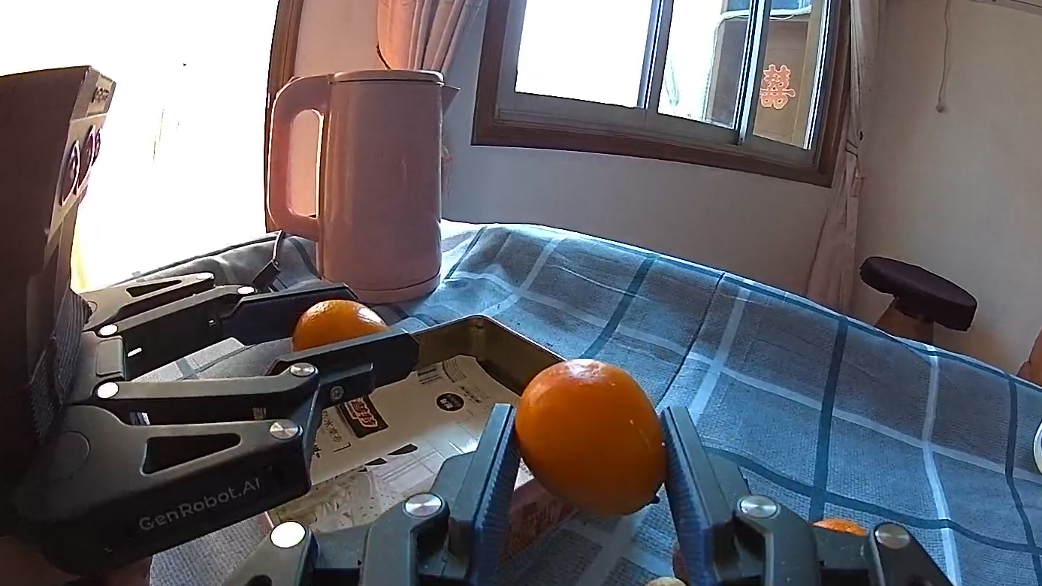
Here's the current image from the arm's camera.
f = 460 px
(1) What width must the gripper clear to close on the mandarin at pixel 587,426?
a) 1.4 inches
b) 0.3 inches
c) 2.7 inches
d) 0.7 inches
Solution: a
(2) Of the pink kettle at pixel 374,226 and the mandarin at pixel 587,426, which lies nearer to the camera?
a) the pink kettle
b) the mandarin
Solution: b
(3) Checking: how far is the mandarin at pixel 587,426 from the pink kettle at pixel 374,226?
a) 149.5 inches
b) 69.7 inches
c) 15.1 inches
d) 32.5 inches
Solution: c
